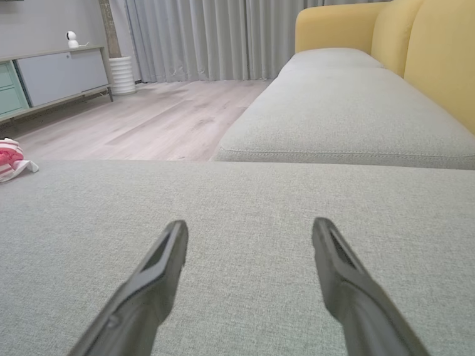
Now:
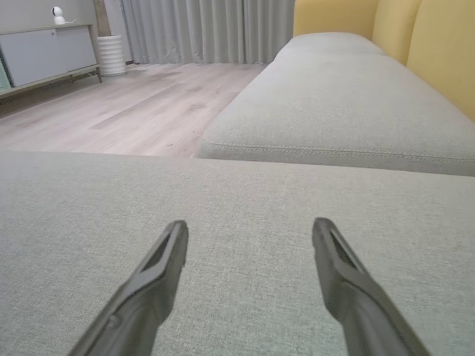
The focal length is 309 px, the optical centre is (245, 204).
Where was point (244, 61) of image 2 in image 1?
[248, 78]
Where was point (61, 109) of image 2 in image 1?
[76, 127]
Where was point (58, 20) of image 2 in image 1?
[72, 43]
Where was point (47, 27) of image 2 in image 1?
[62, 51]
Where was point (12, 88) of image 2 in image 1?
[30, 108]
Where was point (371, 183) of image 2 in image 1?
[368, 174]
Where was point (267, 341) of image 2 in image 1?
[290, 277]
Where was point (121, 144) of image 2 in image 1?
[135, 158]
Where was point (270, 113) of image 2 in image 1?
[279, 122]
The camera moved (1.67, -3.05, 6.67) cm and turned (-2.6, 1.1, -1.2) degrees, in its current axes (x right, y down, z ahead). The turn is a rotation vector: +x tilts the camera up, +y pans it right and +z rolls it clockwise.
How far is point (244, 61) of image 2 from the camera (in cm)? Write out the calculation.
In image 1: (248, 78)
Lens distortion: small
With the camera's turn undone = (248, 78) rotated by (2.6, -1.1, 1.2) degrees = (245, 61)
Disparity in x = 245 - 244 = 1 px, too small to triangulate
Estimated depth ≈ 354.9 cm
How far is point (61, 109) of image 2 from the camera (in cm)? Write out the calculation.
In image 1: (76, 127)
Lens distortion: small
With the camera's turn undone = (76, 127) rotated by (2.6, -1.1, 1.2) degrees = (68, 107)
Disparity in x = 68 - 61 = 7 px, too small to triangulate
Estimated depth ≈ 212.6 cm
